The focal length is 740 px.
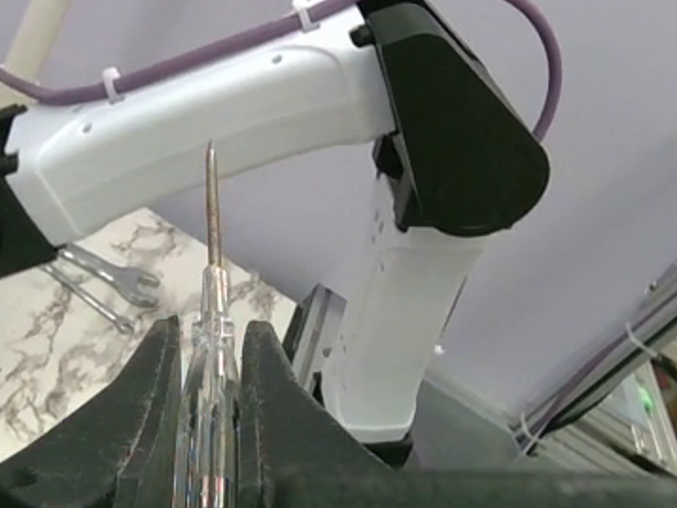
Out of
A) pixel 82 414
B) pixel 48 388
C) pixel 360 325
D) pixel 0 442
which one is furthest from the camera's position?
pixel 48 388

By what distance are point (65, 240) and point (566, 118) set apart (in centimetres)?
52.5

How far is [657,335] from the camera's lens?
31.35 inches

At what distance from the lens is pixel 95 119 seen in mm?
331

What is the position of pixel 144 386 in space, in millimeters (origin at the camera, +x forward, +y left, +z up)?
(104, 28, -19)

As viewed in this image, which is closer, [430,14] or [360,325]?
[430,14]

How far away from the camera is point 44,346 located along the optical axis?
1.949 ft

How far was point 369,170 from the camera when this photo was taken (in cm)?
79.2

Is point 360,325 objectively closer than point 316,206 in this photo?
Yes

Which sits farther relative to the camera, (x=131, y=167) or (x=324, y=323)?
(x=324, y=323)

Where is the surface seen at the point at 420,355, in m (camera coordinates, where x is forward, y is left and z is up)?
(0.477, -0.050, -0.064)

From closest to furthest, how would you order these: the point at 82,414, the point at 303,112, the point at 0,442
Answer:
the point at 82,414
the point at 303,112
the point at 0,442

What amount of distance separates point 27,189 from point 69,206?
2.1 centimetres

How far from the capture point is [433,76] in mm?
318

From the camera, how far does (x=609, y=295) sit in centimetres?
81.2

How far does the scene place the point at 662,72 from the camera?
2.269 feet

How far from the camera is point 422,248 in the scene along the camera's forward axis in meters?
0.414

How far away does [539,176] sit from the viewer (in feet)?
1.195

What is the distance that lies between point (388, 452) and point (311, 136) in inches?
10.55

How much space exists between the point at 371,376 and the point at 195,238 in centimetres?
39.4

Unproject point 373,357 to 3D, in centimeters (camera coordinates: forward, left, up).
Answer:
(47.3, -2.1, -6.5)

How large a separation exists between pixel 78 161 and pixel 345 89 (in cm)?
12.6

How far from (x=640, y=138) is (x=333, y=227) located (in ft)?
1.035
